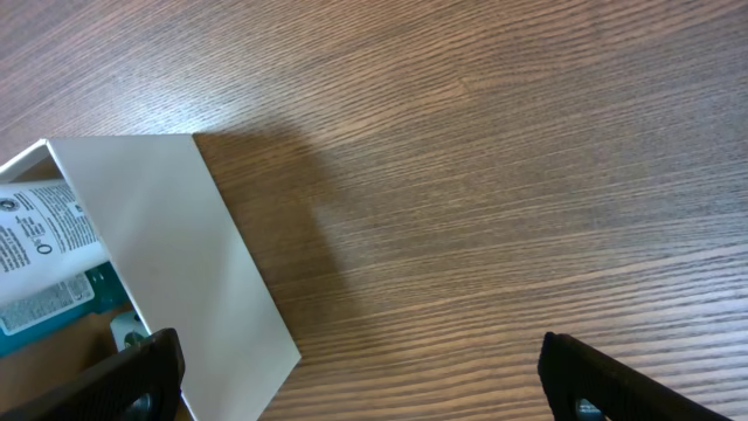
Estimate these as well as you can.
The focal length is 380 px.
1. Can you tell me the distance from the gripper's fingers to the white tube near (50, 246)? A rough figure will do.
18cm
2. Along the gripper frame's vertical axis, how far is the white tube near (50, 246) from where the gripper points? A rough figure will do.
down: 2cm
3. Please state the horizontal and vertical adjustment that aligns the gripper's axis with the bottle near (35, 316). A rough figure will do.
left: 21cm; down: 9cm
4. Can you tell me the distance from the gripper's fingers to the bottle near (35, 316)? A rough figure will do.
25cm
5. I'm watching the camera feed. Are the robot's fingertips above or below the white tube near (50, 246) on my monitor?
below
